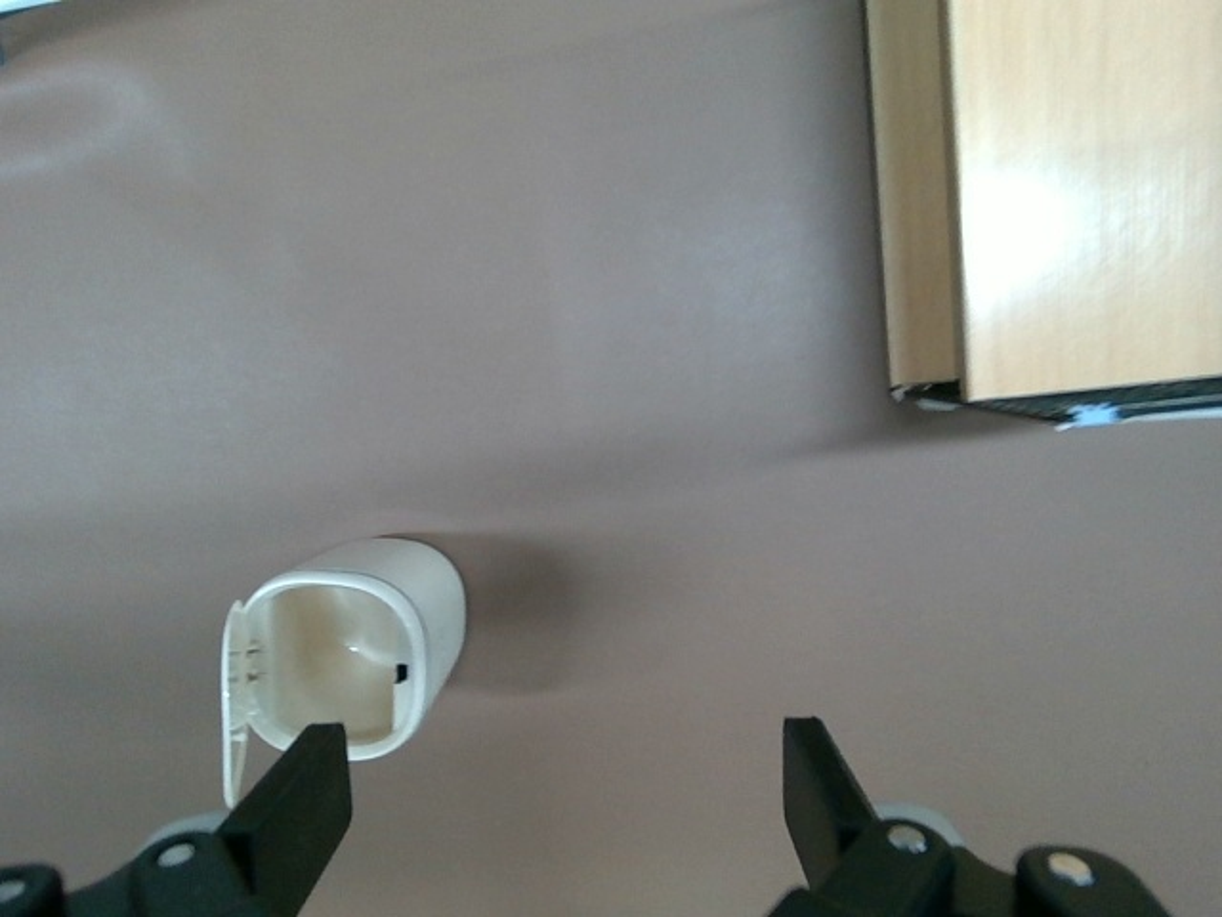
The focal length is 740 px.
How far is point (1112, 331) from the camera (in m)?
0.405
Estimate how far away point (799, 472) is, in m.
0.584
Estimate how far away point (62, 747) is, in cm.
66.5
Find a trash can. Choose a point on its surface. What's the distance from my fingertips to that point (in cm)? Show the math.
Where the fingertips would meet: pixel (573, 713), depth ≈ 15.5 cm
Trash can: pixel (354, 669), depth ≈ 61.2 cm
Forward = object depth - fingertip depth = 61.2 - 15.5 = 45.7 cm
Right of the fingertips ≈ -21.2 cm
Down from the fingertips ≈ 12.2 cm
Straight-line distance = sqrt(forward^2 + right^2 + down^2) = sqrt(45.7^2 + (-21.2)^2 + 12.2^2) = 51.8 cm
